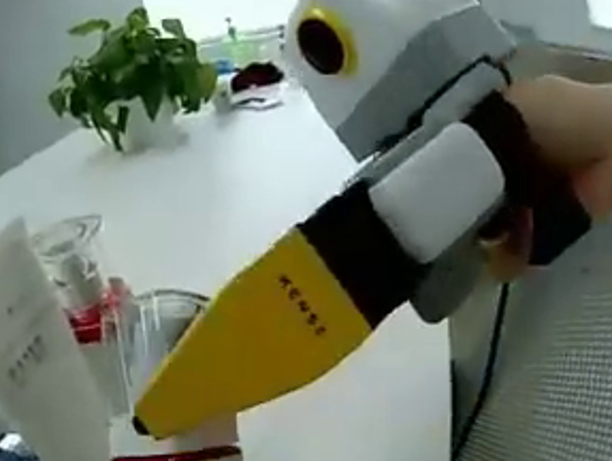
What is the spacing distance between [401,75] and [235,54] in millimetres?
1652

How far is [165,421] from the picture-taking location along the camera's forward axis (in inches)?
3.18

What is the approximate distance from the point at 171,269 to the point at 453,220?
415mm

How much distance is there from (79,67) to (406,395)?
0.954 m

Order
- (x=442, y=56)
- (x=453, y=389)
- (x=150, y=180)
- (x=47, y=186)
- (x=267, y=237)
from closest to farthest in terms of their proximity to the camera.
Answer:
1. (x=442, y=56)
2. (x=453, y=389)
3. (x=267, y=237)
4. (x=150, y=180)
5. (x=47, y=186)

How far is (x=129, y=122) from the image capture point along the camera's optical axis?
3.112 feet

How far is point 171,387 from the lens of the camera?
0.267 feet

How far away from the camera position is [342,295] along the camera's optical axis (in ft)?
0.296

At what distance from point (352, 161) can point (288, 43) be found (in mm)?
538

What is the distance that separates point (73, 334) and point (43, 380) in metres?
0.034

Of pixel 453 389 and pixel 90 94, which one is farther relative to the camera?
pixel 90 94

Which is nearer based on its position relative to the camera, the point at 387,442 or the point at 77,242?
the point at 77,242

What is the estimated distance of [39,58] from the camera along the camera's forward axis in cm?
233.7

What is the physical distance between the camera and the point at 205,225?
56.1 cm

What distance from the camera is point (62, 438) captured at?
0.153m

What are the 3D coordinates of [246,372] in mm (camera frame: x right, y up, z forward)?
(-11, -27, 84)

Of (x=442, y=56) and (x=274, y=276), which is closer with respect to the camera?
(x=274, y=276)

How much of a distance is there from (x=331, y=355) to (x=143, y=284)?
1.335 ft

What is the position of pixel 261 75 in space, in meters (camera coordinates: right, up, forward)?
(-0.127, 0.532, 1.490)

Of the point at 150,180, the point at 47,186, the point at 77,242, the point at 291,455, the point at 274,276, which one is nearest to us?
the point at 274,276

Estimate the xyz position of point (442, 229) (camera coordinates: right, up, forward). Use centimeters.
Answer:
(3.0, 0.1, 9.7)

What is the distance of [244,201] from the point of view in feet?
2.002

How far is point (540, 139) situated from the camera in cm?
13.9
